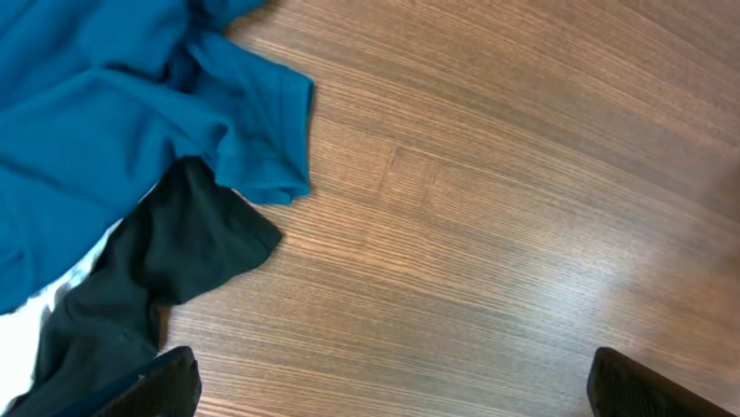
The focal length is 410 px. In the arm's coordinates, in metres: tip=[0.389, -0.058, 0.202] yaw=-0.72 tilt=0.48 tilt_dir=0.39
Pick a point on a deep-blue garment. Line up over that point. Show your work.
Deep-blue garment: pixel (132, 92)
Spot straight below the gripper: (333, 260)
Error right in the image ≈ -0.119 m
Error up in the image ≈ 0.105 m
Image right, in the arm's axes = (cos(yaw), sin(yaw)) = (cos(-0.72), sin(-0.72)) = (0.752, -0.659)
Image up, in the arm's axes = (-sin(yaw), cos(yaw)) = (0.659, 0.752)
Move = error right × image right + error up × image up = -0.119 × (0.752, -0.659) + 0.105 × (0.659, 0.752) = (-0.020, 0.157) m
New position = tip + move = (0.389, -0.058) + (-0.020, 0.157) = (0.369, 0.099) m
Length of the move = √((-0.020)² + 0.157²) = 0.158 m
Lined up to begin with (within 0.02 m)? 0.158 ≥ 0.02, so no
